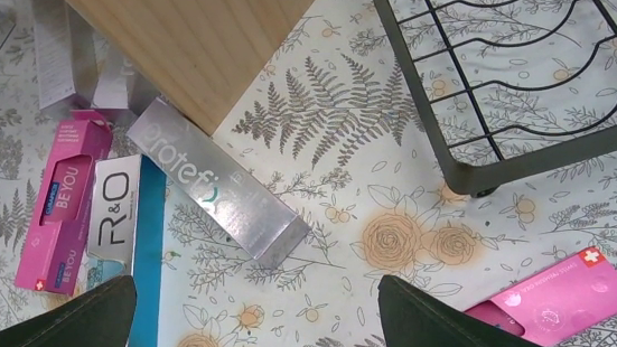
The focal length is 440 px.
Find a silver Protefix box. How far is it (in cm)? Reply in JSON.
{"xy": [65, 57], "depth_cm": 42.2}
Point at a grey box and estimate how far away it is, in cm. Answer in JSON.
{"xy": [237, 202], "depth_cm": 31.8}
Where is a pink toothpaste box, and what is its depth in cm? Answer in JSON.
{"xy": [570, 297], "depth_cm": 23.8}
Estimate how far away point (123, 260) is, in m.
0.338
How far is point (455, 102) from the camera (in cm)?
31.9
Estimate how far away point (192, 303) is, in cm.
35.3
